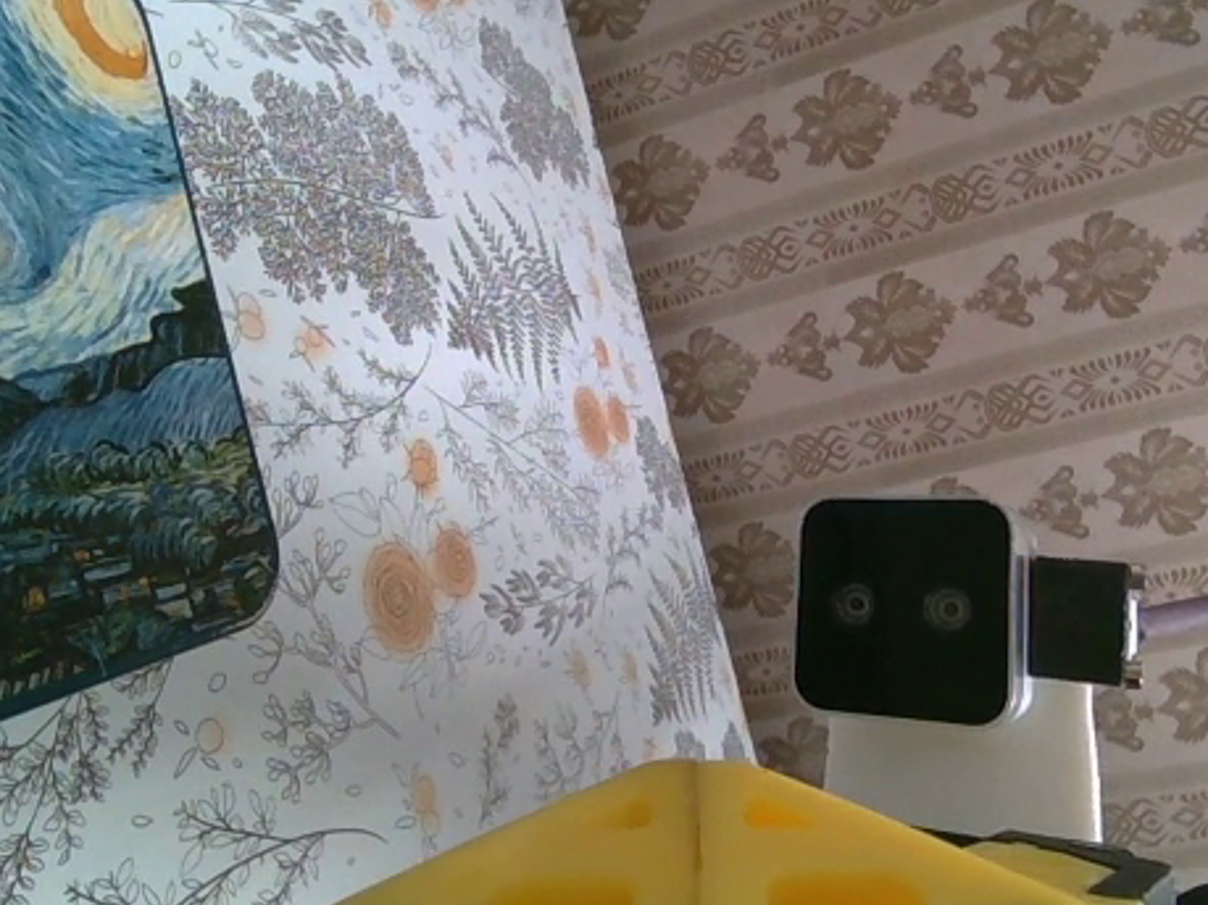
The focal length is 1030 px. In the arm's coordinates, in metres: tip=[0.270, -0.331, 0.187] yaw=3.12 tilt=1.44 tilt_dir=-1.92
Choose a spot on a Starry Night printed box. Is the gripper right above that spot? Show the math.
Starry Night printed box: pixel (51, 522)
Where the gripper would land: left of the image
Offset right in the image ≈ -0.014 m (as if seen from straight overhead; perspective puts the point's pixel right of the landing spot)
Offset up in the image ≈ 0.054 m
Image right, in the arm's axes = (cos(yaw), sin(yaw)) = (cos(3.12), sin(3.12)) = (-1.000, 0.022)
Image up, in the arm's axes = (-sin(yaw), cos(yaw)) = (-0.022, -1.000)
Move = offset right · image right + offset up · image up = -0.014 · (-1.000, 0.022) + 0.054 · (-0.022, -1.000) = (0.013, -0.054) m
New position = tip + move = (0.270, -0.331) + (0.013, -0.054) = (0.283, -0.385) m
Length of the move = √(0.013² + (-0.054)²) = 0.056 m
Lined up (within 0.02 m)? 0.056 ≥ 0.02, so no
